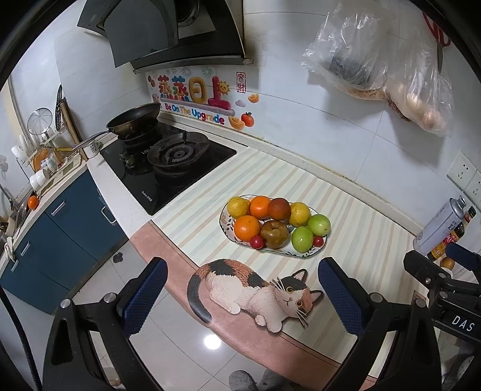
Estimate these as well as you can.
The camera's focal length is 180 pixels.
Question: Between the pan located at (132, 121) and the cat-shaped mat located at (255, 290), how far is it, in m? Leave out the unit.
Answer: 0.823

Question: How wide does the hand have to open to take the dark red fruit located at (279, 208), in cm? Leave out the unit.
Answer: 5.7

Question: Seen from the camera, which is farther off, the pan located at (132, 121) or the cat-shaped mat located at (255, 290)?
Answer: pan

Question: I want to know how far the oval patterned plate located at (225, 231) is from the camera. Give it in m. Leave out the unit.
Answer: 0.446

